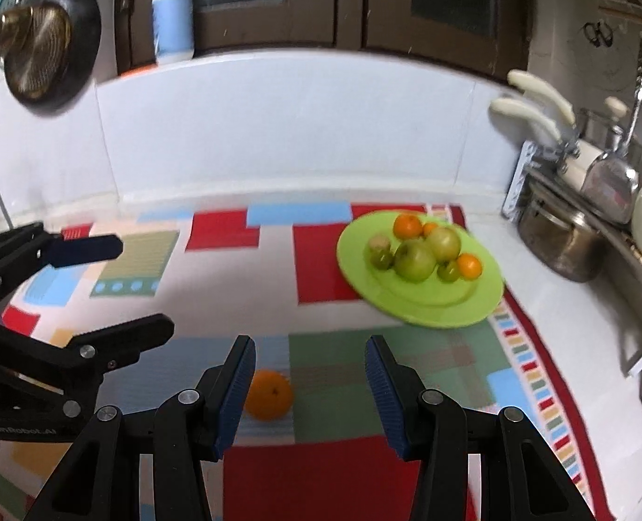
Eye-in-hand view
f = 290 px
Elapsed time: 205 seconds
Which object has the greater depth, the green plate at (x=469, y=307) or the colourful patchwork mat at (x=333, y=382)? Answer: The green plate.
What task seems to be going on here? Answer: Picking up and sorting fruit
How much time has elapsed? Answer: 205 seconds have elapsed.
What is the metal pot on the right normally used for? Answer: It is normally used for cooking food.
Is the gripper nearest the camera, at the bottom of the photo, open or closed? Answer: The gripper is open, with a wide gap between its two fingers.
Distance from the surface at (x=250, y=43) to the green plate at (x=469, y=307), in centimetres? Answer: Roughly 47.4cm.
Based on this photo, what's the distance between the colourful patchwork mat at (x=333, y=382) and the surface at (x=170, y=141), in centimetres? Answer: Roughly 38.9cm.
